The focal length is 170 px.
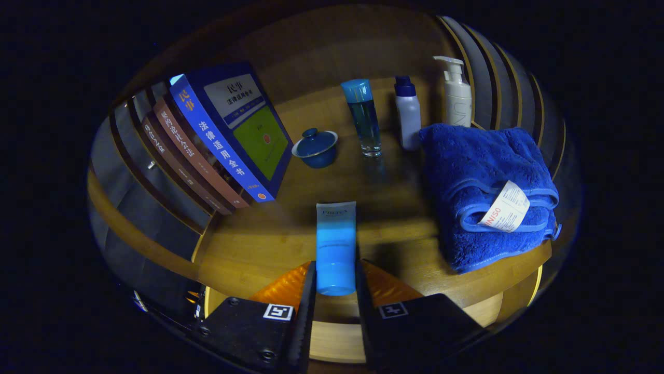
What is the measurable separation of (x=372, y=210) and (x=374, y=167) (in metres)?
0.085

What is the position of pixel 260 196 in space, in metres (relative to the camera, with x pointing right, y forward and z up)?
(-0.121, 0.253, -0.005)

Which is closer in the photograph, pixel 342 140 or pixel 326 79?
pixel 326 79

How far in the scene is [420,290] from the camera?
113 millimetres

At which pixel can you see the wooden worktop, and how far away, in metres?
(270, 234), 0.211 metres

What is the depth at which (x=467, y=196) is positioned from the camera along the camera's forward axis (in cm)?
9.1

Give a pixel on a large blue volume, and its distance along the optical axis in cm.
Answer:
(233, 130), 17.8 cm

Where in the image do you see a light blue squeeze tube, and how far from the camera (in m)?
(335, 248), 0.140 m

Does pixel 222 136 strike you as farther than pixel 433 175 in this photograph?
Yes

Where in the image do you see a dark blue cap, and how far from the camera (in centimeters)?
(405, 90), 16.7 centimeters

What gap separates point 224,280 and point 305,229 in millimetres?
153

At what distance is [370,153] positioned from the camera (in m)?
0.255

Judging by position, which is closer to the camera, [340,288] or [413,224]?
[340,288]

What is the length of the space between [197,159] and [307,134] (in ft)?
0.566

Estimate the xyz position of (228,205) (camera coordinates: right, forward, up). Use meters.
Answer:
(-0.192, 0.259, -0.024)

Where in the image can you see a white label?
[508, 209]

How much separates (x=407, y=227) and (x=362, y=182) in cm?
9.6

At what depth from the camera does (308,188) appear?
0.253m

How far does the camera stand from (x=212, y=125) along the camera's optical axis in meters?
0.145

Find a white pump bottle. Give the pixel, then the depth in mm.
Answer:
[456, 91], 145 mm

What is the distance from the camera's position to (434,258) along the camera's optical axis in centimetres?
12.9

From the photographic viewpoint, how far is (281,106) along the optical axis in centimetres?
27.3

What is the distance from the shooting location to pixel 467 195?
9.2cm
